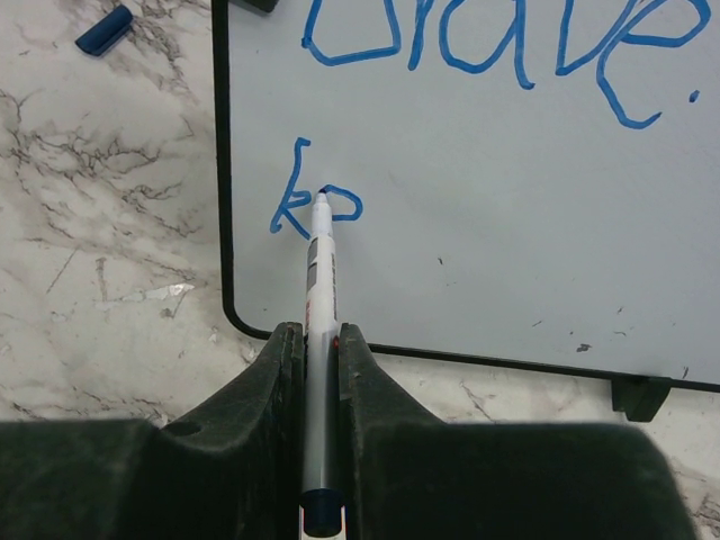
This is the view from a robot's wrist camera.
(1) What's the distance from my viewpoint to the spot at (443, 316) in inches? Format: JSON
Solution: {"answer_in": 9.5}
(2) Please estimate how far the blue marker cap at (104, 30) lies from the spot at (205, 154). Measure in inches. Format: JSON
Solution: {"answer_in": 4.4}
(3) Where along the depth axis is the white marker at (320, 281), counting from the camera in inches? Format: JSON
Solution: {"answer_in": 6.3}
(4) When you look at this photo, can you tell me which of the two, the spot at (169, 46) or the spot at (474, 342), is positioned farther away from the camera that took it? Format: JSON
Solution: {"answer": "spot at (169, 46)"}
(5) how far away is the blue marker cap at (104, 30) from the camera in this shot
Measure in inches. Format: JSON
Solution: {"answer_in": 12.3}
